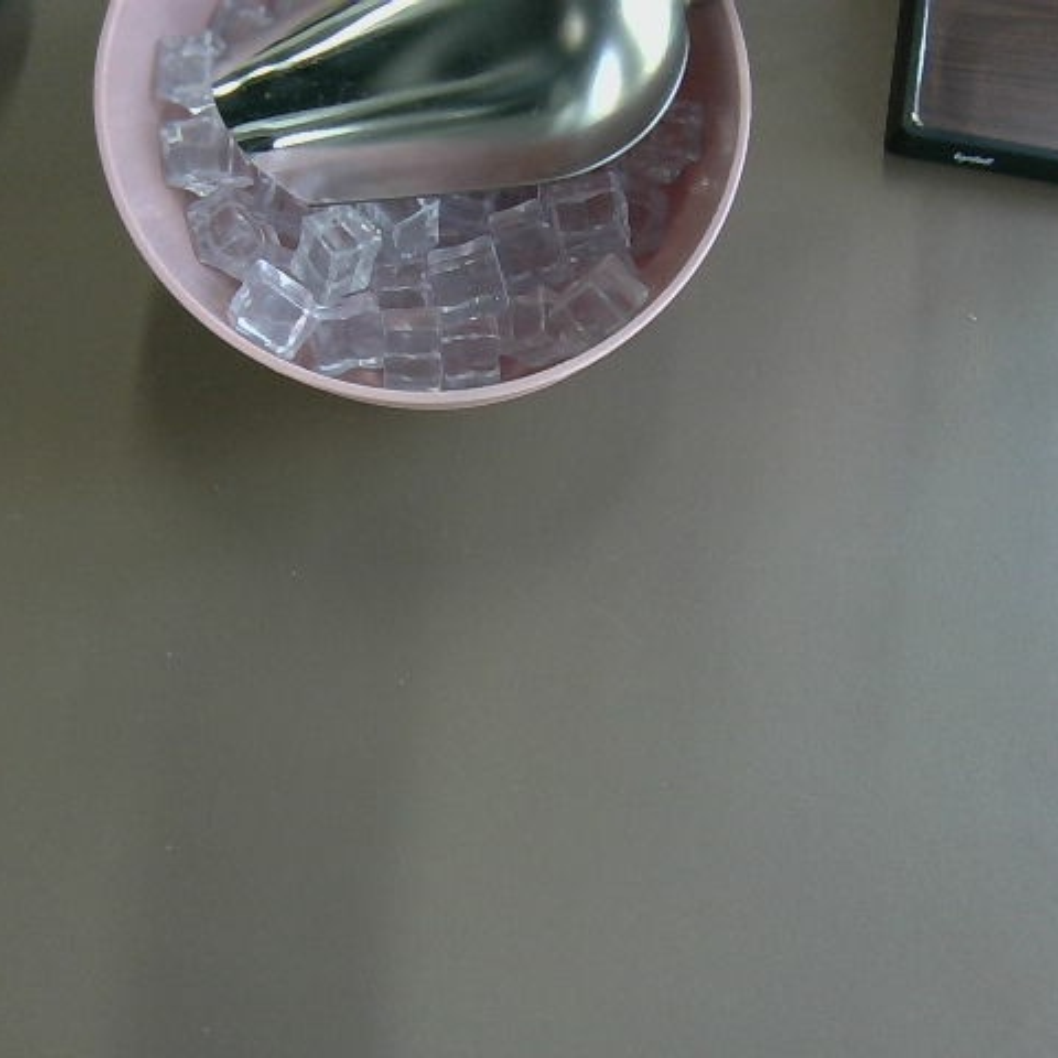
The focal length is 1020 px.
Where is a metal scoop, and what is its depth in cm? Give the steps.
Pixel: (382, 98)
Endpoints: (217, 101), (668, 101)
Apparent size = 668 - 217 = 451 px
Actual size ≈ 14.3 cm
Depth = focal length * actual size / apparent size = 1020 * 14.3 / 451 = 32.3 cm
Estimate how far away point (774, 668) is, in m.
0.387
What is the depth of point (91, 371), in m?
0.391
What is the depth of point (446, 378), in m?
0.341
